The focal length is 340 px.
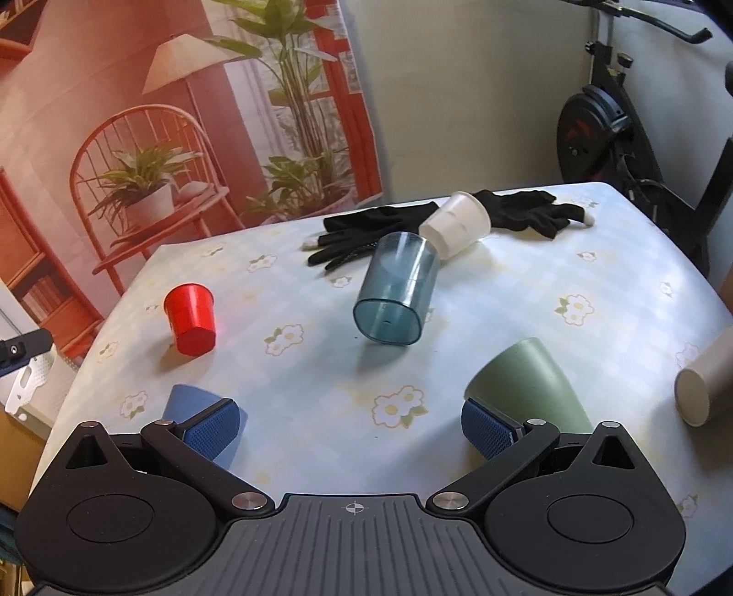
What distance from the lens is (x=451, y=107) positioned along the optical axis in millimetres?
1121

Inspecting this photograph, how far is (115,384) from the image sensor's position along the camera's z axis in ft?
1.229

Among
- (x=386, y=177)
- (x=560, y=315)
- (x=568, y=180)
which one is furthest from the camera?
(x=386, y=177)

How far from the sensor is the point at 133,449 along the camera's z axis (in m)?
0.075

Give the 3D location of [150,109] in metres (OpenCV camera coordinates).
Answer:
(-0.509, -0.536, 0.638)

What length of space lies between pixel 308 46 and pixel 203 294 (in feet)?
2.741

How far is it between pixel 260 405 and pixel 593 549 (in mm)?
305

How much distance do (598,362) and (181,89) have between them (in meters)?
0.997

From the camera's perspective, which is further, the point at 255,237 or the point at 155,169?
the point at 155,169

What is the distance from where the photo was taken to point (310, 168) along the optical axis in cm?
98.4

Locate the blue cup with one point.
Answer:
[183,404]

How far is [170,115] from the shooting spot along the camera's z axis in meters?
0.678

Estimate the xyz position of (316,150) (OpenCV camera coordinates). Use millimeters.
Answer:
(-106, -520, 953)

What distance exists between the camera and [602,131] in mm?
750

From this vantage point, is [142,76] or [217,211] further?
[217,211]

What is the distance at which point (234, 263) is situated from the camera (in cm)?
49.5

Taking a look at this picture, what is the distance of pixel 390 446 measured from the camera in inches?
10.09

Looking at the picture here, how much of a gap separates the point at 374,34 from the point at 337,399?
126.9 cm
